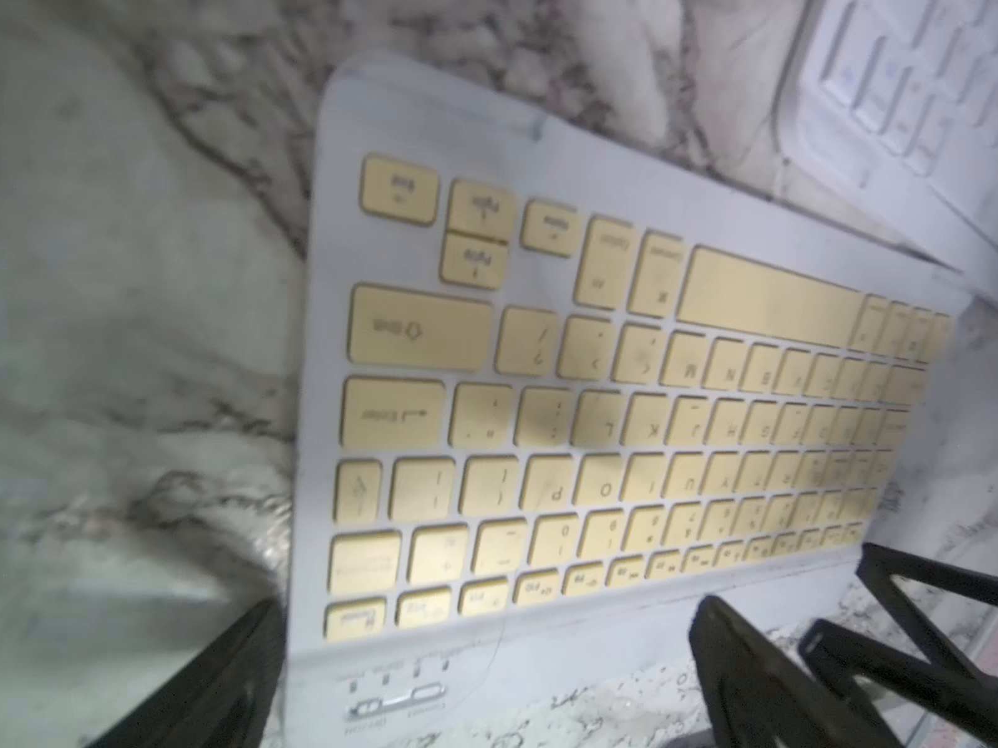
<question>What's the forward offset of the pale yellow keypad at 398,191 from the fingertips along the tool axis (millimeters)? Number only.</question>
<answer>21</answer>
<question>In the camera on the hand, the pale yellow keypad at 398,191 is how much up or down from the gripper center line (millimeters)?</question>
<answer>up: 83</answer>
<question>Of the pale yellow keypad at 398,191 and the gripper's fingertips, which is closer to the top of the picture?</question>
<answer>the pale yellow keypad at 398,191</answer>
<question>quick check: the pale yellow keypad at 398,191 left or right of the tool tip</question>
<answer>left</answer>
